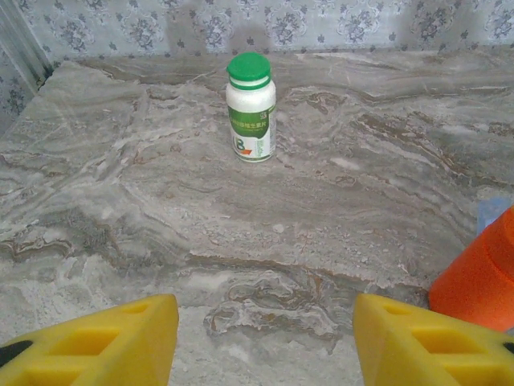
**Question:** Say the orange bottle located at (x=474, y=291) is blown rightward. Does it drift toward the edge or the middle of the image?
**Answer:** the edge

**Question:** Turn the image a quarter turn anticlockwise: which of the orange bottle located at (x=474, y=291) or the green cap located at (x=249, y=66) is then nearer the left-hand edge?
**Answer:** the green cap

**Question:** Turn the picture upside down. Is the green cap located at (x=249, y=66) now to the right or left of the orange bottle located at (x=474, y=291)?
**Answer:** right

